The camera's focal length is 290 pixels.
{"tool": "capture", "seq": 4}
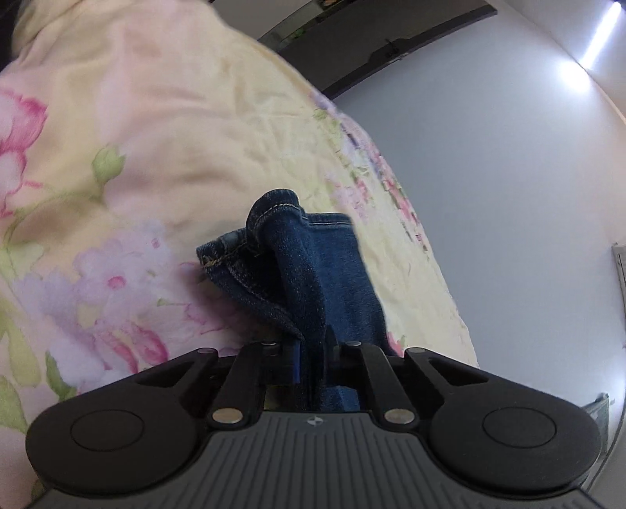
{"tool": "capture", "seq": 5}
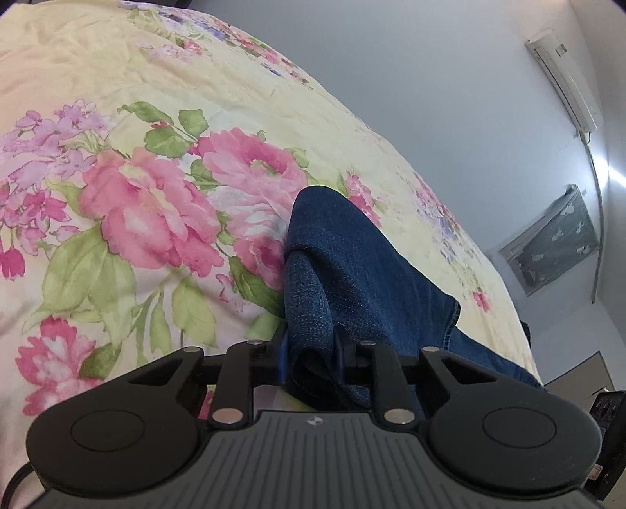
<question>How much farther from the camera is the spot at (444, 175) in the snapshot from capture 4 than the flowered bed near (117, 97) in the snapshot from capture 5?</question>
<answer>1.6 metres</answer>
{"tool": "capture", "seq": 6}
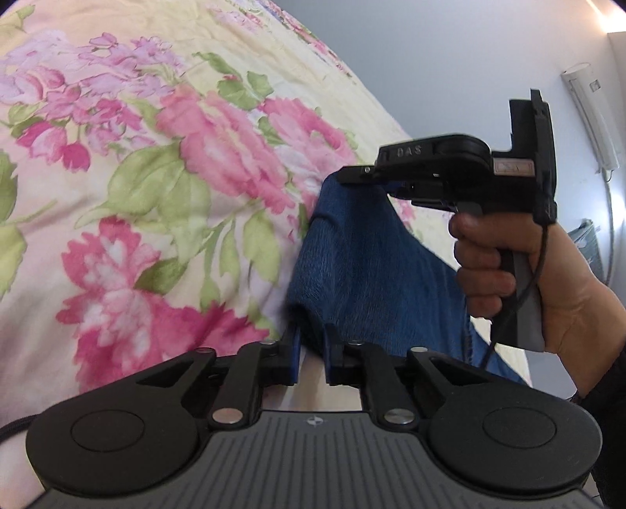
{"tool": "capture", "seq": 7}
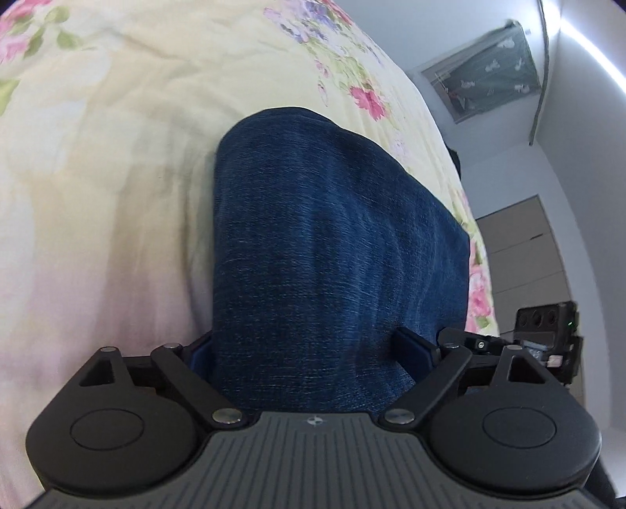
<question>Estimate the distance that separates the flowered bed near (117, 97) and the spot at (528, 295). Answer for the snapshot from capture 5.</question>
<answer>3.5 metres</answer>
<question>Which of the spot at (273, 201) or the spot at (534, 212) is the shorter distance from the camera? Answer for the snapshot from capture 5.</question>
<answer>the spot at (273, 201)</answer>
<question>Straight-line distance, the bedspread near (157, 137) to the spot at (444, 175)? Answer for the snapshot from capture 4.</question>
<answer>2.0 metres</answer>
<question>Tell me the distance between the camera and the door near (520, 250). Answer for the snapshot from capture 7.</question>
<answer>2.5 metres</answer>
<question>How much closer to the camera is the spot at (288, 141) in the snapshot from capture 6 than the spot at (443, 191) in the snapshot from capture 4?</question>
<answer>1.6 metres</answer>
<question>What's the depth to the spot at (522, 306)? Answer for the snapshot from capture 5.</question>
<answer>2.7 metres</answer>
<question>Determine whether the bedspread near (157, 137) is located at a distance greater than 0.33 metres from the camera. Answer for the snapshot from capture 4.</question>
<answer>nope</answer>
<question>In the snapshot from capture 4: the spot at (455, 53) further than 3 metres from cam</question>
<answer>nope</answer>
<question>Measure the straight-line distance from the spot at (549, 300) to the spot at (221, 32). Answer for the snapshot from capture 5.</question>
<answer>3.7 metres</answer>
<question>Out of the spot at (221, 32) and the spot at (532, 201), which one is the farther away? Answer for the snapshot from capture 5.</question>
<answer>the spot at (532, 201)</answer>
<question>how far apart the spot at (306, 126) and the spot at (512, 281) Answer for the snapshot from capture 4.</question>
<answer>2.0 metres</answer>
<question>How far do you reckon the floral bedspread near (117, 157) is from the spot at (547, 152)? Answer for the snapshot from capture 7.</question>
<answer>3.8 metres</answer>
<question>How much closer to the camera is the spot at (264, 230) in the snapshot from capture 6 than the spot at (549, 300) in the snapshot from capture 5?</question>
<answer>2.4 metres</answer>
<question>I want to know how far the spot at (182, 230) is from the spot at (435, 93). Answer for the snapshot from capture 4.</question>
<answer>2.3 metres</answer>
